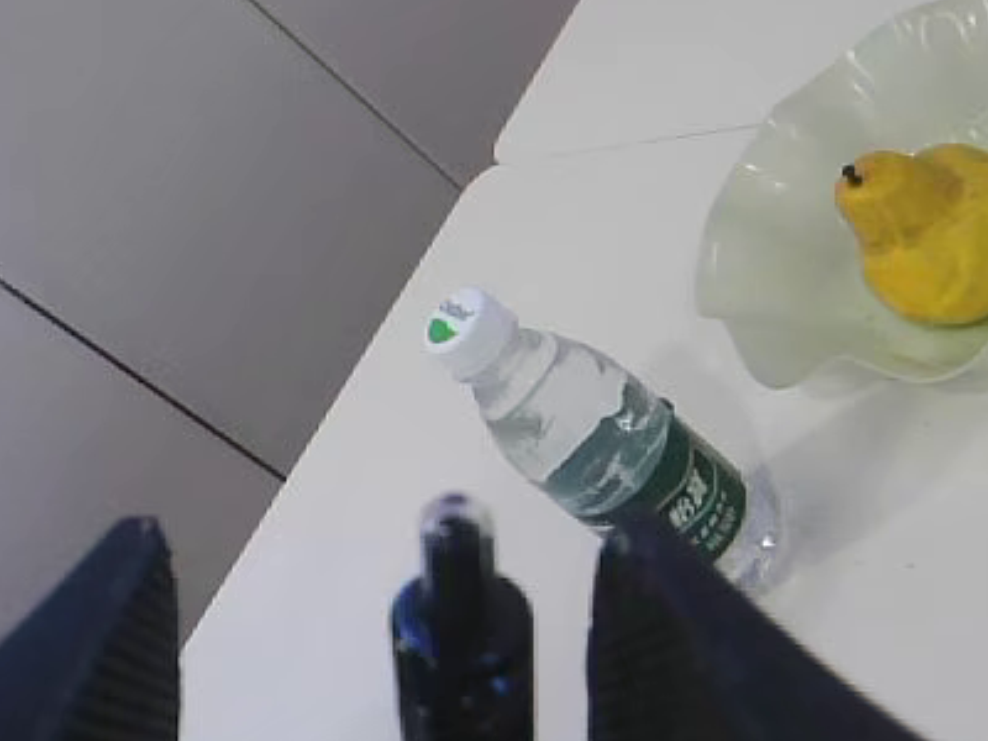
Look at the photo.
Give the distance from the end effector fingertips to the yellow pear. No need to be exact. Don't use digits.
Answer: Forty-two centimetres.
